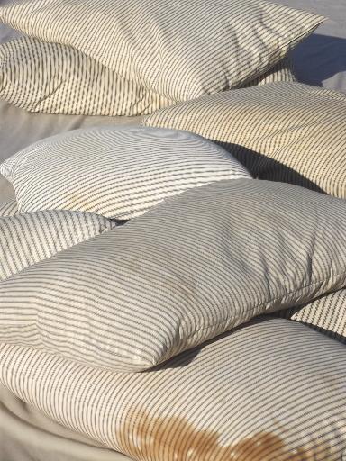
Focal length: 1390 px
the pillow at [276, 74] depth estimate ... 2.91 m
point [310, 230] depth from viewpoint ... 2.13 m
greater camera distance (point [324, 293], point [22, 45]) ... Point [22, 45]
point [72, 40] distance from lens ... 2.85 m
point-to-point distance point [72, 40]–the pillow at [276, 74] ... 0.43 m
